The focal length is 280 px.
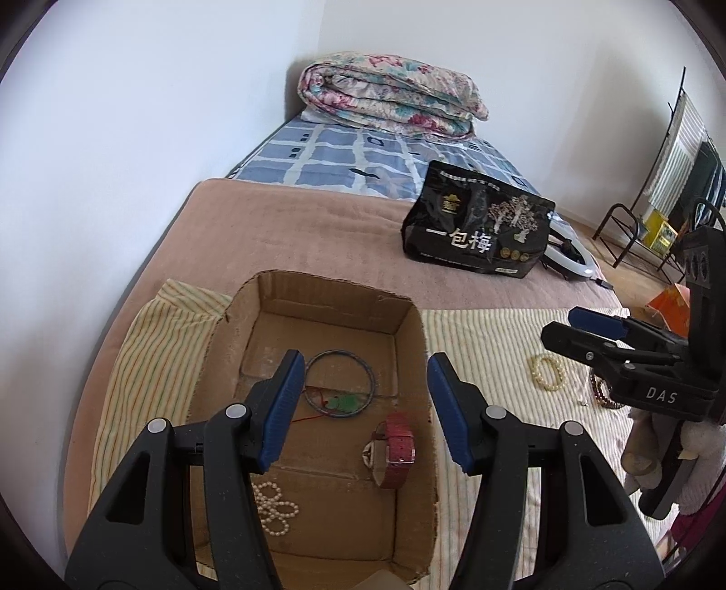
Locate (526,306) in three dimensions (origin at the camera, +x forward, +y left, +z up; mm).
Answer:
(398, -263, -32)

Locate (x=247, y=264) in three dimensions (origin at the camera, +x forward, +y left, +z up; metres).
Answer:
(0.352, 0.155, 0.029)

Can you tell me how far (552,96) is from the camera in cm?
110.7

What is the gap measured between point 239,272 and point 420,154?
0.747m

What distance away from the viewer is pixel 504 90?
3.780 feet

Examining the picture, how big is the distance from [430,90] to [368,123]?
0.900 ft

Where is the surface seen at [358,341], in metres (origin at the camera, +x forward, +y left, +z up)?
(0.295, 0.006, -0.059)

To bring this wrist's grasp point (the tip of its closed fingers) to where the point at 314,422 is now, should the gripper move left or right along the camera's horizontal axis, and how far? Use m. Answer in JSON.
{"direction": "left", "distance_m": 0.044}

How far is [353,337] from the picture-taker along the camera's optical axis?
0.297 metres

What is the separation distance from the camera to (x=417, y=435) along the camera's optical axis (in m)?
0.198

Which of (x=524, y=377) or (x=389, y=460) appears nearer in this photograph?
(x=389, y=460)

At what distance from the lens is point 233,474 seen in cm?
5.0

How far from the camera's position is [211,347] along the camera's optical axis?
0.638 feet

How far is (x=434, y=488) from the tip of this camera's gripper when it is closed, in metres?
0.120

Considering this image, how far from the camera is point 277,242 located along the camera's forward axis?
394 millimetres

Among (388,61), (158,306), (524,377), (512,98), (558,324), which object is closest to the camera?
(558,324)

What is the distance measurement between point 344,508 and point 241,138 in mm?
763

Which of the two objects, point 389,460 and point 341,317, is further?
point 341,317

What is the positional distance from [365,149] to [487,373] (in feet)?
2.328

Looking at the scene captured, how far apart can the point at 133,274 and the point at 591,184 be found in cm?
246.6

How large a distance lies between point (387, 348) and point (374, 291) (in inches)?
2.64

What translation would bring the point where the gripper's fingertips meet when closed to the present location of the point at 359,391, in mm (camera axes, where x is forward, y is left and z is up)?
(125, 4, -66)

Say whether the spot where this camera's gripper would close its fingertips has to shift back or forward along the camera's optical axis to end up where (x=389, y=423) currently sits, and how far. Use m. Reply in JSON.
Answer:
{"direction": "forward", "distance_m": 0.064}

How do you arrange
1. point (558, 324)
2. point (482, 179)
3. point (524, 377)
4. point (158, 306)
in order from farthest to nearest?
point (482, 179) → point (524, 377) → point (158, 306) → point (558, 324)

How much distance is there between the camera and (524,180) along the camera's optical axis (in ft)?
3.178

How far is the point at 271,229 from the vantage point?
1.350 ft

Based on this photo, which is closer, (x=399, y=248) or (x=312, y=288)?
(x=312, y=288)
